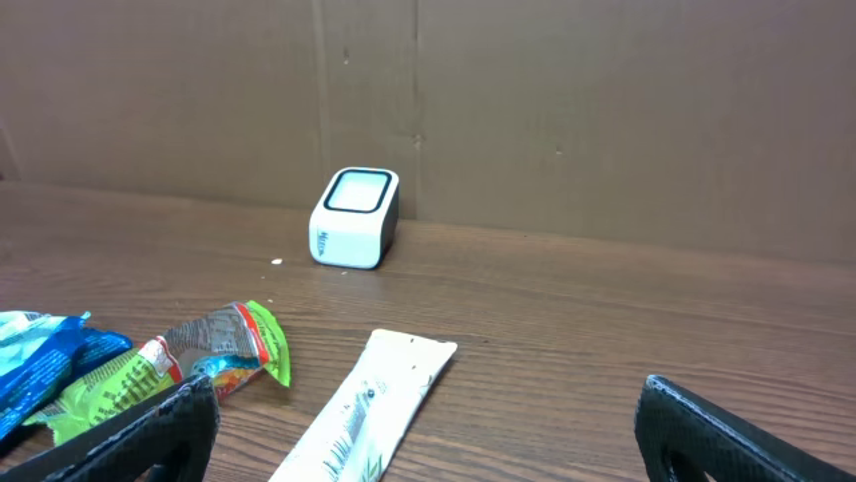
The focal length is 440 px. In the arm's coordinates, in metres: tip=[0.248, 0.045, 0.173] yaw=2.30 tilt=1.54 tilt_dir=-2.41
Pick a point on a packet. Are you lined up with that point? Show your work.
Packet: pixel (345, 446)
Where the gripper would land if lowered vertically: below the picture
Offset right in the picture ≈ -0.044 m
Offset up in the picture ≈ 0.097 m
Picture right, in the arm's axes = (cos(yaw), sin(yaw)) = (cos(2.30), sin(2.30)) = (-0.666, 0.746)
Picture up, in the arm's axes = (-sin(yaw), cos(yaw)) = (-0.746, -0.666)
Move = offset right × picture right + offset up × picture up = -0.044 × (-0.666, 0.746) + 0.097 × (-0.746, -0.666) = (-0.043, -0.097) m
New position = tip + move = (0.248, 0.045) + (-0.043, -0.097) = (0.205, -0.052) m
Distance to move = √((-0.043)² + (-0.097)²) = 0.106 m
Lined up (within 0.02 m)? 0.106 ≥ 0.02, so no
